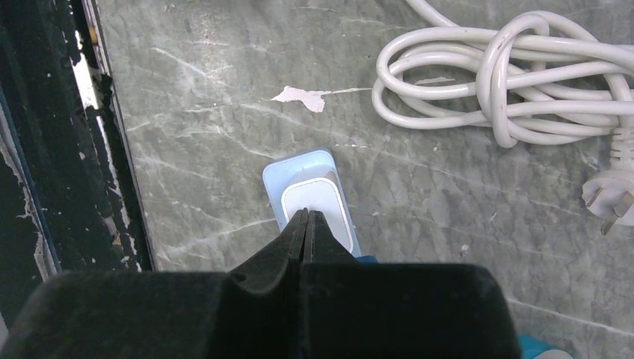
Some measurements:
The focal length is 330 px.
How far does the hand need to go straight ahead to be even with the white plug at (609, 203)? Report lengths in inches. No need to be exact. Only counting the approach direction, the white plug at (609, 203) is forward of the fingertip plane by 1 in.
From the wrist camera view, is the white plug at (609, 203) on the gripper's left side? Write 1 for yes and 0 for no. 0
